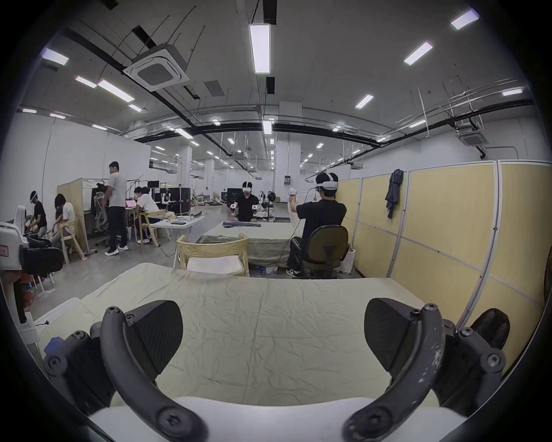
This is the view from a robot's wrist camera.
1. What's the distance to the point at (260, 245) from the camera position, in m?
Approximately 2.00 meters
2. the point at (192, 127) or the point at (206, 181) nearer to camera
The point at (192, 127)
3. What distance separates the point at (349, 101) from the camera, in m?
Approximately 5.19 meters
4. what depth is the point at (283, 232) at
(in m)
Approximately 2.33 meters
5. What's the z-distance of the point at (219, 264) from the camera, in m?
Approximately 1.28 meters
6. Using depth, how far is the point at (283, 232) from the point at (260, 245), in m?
Approximately 0.48 meters
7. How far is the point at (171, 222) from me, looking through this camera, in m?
Approximately 1.52 meters
